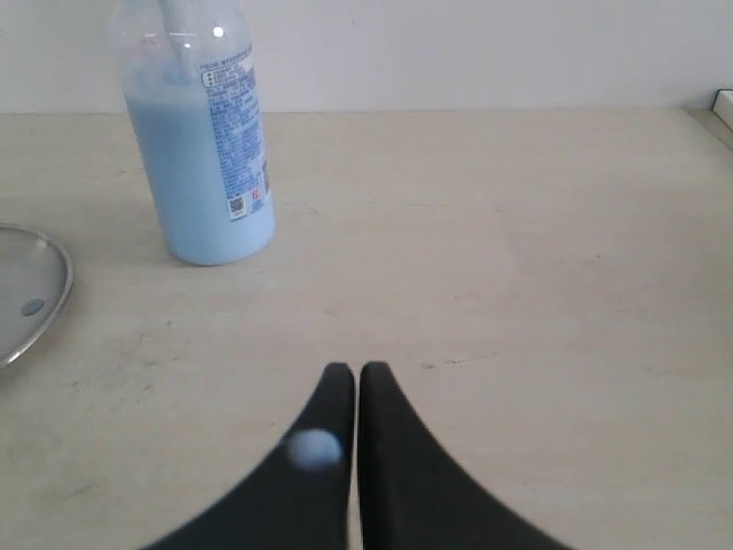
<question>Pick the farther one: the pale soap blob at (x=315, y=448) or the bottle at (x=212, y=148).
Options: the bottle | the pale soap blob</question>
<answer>the bottle</answer>
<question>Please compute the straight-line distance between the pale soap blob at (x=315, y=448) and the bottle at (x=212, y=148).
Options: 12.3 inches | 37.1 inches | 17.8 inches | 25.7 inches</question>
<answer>12.3 inches</answer>
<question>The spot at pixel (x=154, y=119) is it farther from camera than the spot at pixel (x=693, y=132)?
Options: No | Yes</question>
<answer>No</answer>
